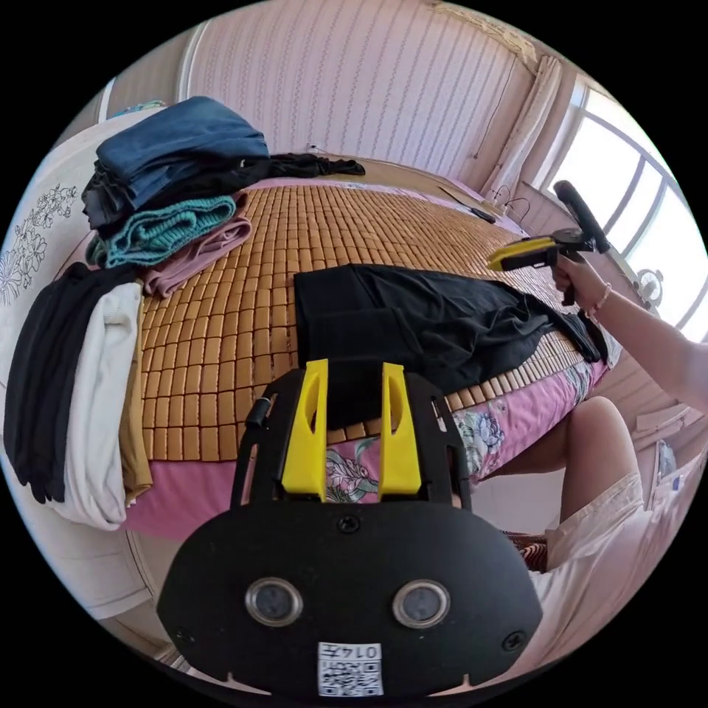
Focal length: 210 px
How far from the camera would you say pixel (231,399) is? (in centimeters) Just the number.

22.0

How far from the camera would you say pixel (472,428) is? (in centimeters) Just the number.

25.9

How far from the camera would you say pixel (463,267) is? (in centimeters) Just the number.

48.4

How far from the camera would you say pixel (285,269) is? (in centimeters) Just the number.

34.3

